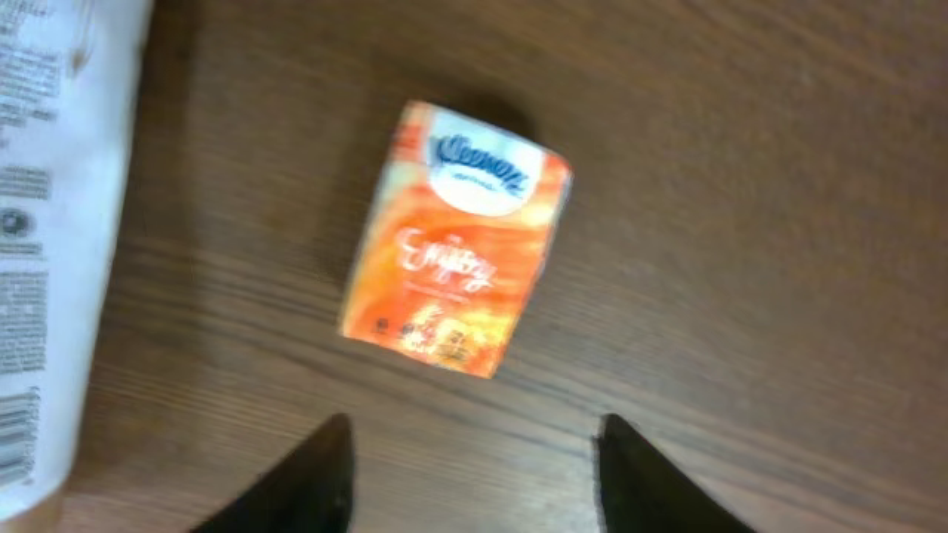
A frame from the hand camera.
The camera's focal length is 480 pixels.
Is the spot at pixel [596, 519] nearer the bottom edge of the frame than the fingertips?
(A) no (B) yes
B
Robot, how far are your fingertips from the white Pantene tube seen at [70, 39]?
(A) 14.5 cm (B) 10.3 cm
A
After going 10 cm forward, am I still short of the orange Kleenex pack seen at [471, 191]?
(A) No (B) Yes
A
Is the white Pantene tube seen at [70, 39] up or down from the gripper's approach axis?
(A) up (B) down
A
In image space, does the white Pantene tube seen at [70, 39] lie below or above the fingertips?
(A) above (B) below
A
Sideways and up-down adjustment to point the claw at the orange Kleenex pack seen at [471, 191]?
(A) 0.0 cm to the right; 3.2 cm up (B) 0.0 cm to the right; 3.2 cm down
A
